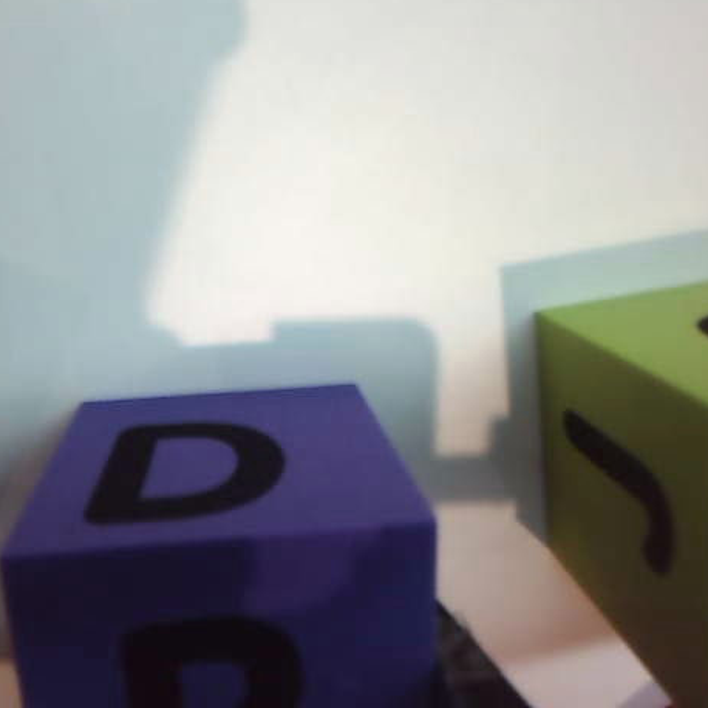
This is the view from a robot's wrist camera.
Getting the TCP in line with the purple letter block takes 0.002 meters right and 0.019 meters up.
